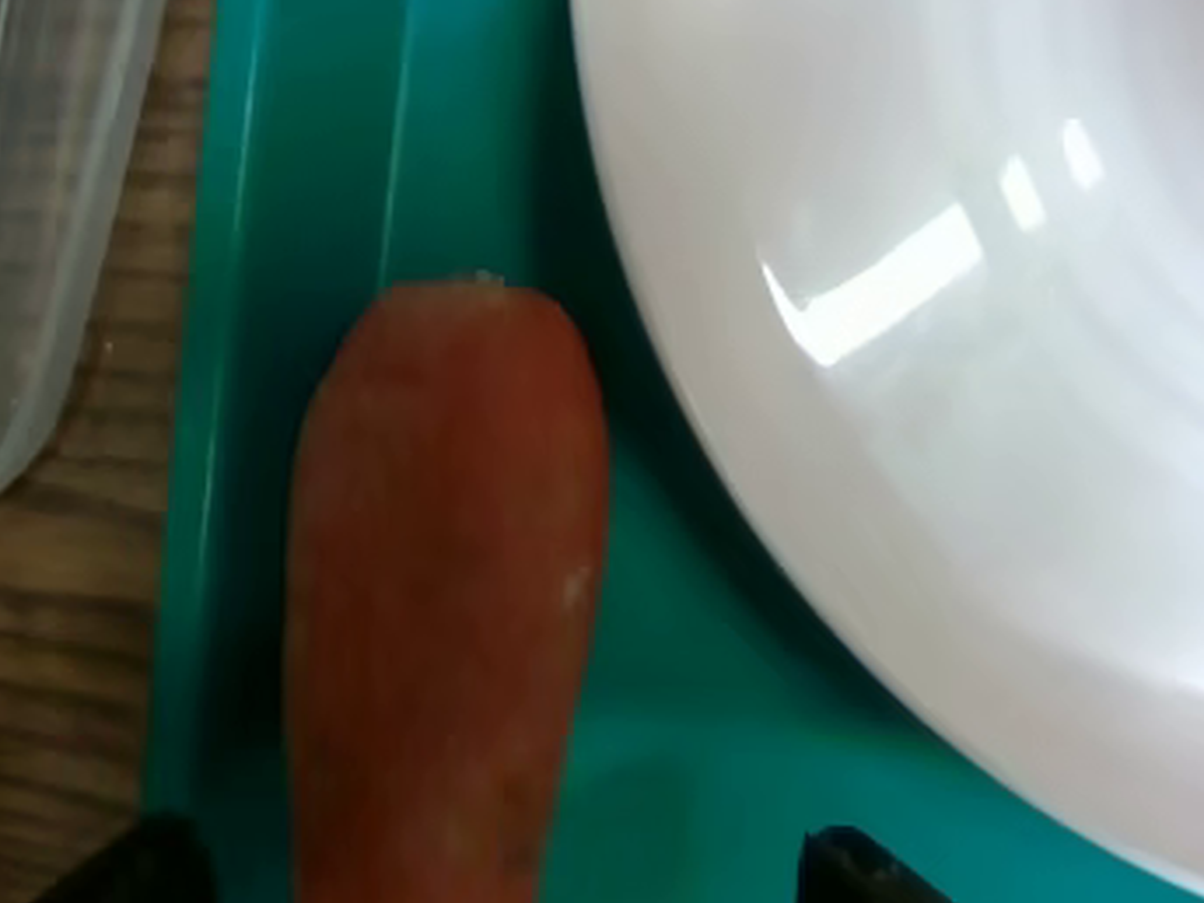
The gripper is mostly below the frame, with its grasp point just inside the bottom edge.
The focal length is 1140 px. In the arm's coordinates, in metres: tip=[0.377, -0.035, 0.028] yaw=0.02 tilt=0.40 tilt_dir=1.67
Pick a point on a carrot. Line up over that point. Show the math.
Carrot: pixel (446, 544)
Spot straight below the gripper: (500, 839)
Gap right in the picture ~ -0.004 m
Gap up in the picture ~ 0.027 m
Picture right, in the arm's axes = (cos(yaw), sin(yaw)) = (cos(0.02), sin(0.02)) = (1.000, 0.020)
Picture up, in the arm's axes = (-sin(yaw), cos(yaw)) = (-0.020, 1.000)
Move = gap right * picture right + gap up * picture up = -0.004 * (1.000, 0.020) + 0.027 * (-0.020, 1.000) = (-0.005, 0.027) m
Target = tip + move = (0.377, -0.035) + (-0.005, 0.027) = (0.372, -0.008) m
Length of the move = sqrt((-0.005)**2 + 0.027**2) = 0.027 m
Lined up already (within 0.02 m)? 0.027 >= 0.02, so no
